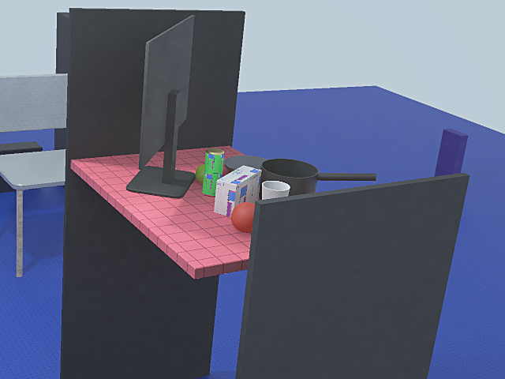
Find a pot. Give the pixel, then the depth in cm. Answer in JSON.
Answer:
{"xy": [303, 171], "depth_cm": 241.7}

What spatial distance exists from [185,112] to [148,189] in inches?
14.23

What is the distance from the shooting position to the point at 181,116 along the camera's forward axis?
250.1cm

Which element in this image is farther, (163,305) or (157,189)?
(163,305)

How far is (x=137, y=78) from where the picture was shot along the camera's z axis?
2523 millimetres

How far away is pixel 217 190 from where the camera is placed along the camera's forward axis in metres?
2.188

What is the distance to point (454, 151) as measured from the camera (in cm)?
544.7

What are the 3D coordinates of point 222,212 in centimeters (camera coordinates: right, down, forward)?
(-8.3, 6.2, 220.0)

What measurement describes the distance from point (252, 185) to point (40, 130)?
391.4 cm

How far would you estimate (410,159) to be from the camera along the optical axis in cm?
613.4

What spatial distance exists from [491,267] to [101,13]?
2823mm

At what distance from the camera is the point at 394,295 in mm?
1918

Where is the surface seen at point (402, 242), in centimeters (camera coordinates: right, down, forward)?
(34.9, 12.4, 186.7)

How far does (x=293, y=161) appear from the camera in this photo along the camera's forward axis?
95.32 inches

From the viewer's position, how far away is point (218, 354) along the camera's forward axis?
3282 mm

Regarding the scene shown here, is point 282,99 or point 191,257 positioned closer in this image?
point 191,257

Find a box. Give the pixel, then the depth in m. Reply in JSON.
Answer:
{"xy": [237, 189], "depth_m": 2.170}

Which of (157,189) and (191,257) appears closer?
(191,257)

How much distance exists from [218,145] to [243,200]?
587 millimetres
